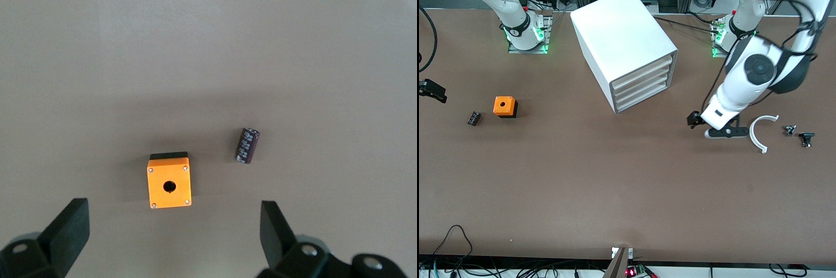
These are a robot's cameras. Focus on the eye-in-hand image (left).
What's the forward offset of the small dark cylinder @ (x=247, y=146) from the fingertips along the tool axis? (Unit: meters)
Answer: Around 0.367 meters to go.
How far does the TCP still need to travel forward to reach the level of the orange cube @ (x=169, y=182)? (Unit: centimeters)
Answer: The orange cube @ (x=169, y=182): 34.0 centimeters.
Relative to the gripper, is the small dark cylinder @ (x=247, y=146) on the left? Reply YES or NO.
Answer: NO
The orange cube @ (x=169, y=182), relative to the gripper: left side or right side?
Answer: Left!
